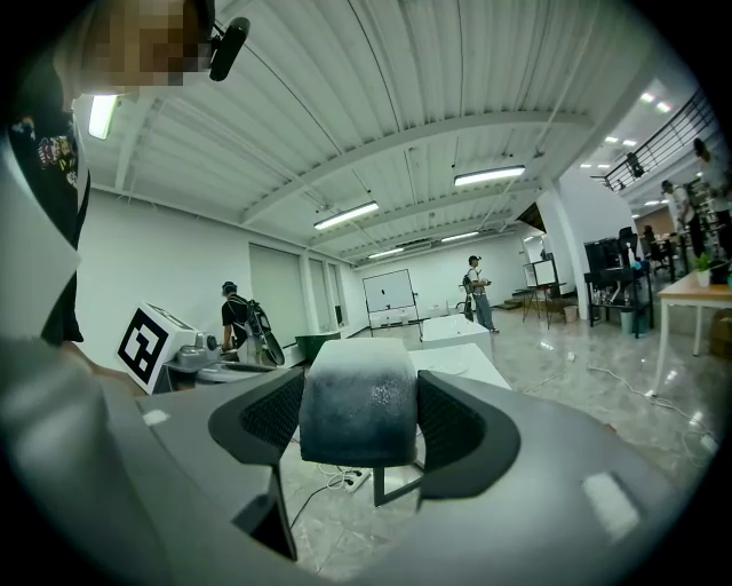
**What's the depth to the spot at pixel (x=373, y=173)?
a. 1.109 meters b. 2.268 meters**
b

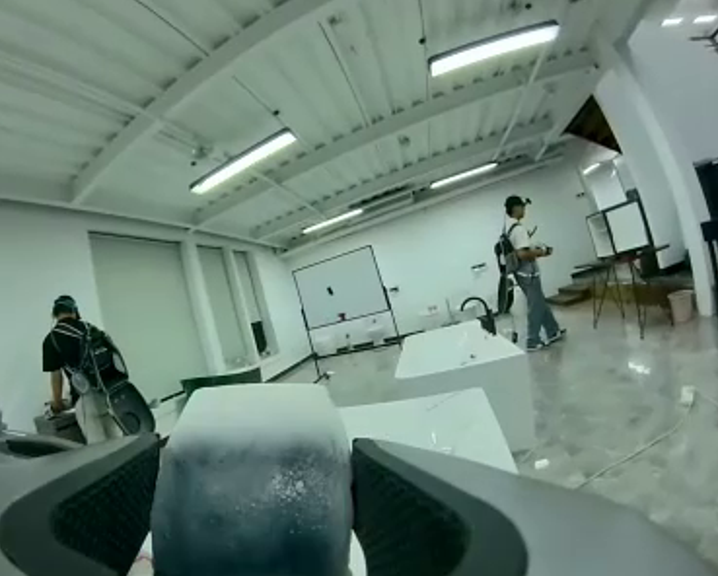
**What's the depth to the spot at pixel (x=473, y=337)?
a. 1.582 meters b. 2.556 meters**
b

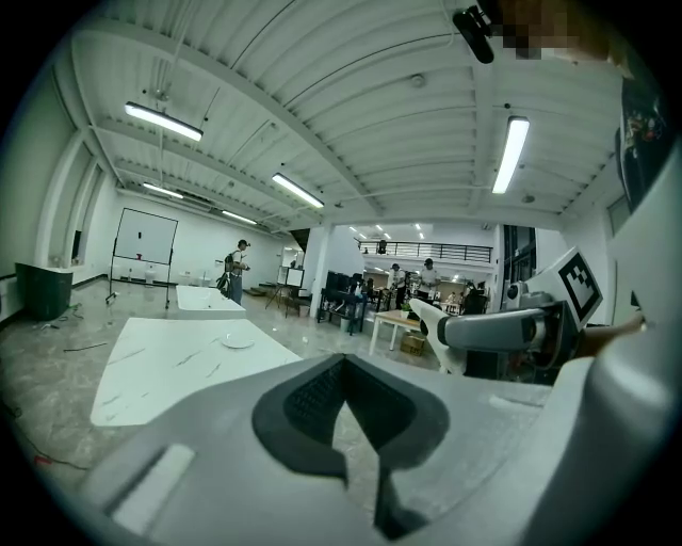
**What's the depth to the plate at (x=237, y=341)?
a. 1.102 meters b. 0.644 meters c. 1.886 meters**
b

